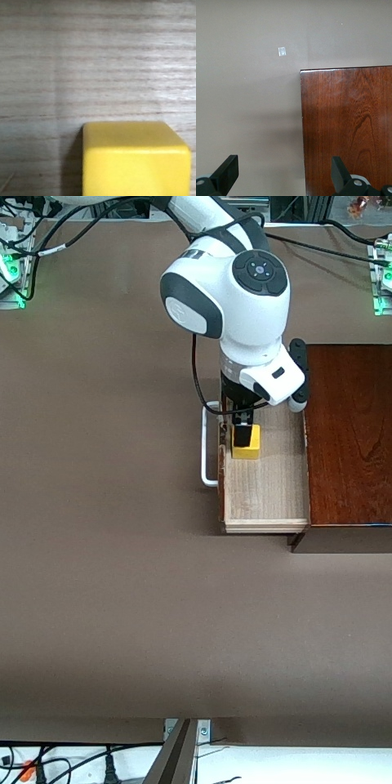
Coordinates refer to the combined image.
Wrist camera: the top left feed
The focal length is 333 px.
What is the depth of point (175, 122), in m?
0.196
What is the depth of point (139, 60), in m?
0.187
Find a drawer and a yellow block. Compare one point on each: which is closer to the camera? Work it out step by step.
Drawer: pixel (98, 48), depth: about 18.3 cm
Yellow block: pixel (136, 183), depth: about 15.0 cm
Comparison: 15.0 < 18.3
Answer: yellow block
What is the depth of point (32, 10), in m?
0.175
